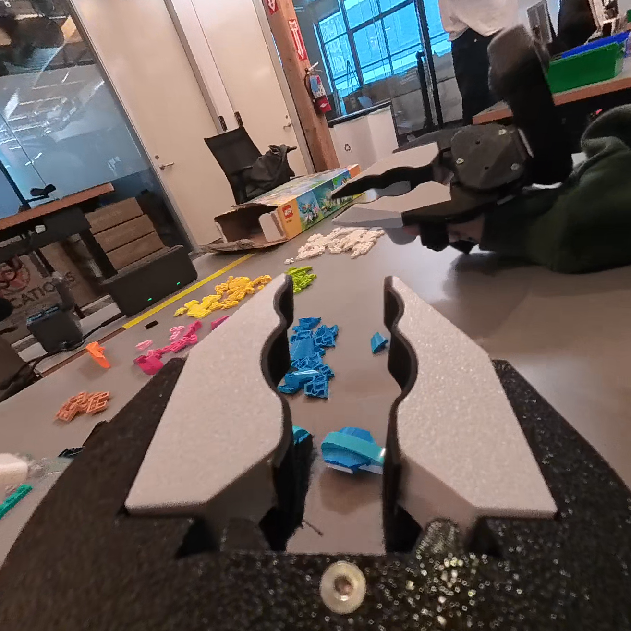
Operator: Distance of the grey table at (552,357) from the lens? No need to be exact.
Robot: ~23 cm
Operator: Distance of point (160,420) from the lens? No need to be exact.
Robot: ~8 cm
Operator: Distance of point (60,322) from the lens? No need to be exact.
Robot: ~54 cm
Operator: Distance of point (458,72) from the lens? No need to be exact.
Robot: ~194 cm
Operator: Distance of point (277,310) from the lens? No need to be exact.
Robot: ~11 cm
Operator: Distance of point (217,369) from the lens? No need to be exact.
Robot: ~9 cm
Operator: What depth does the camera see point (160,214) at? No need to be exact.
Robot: ~418 cm
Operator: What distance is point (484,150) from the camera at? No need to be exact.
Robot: ~30 cm
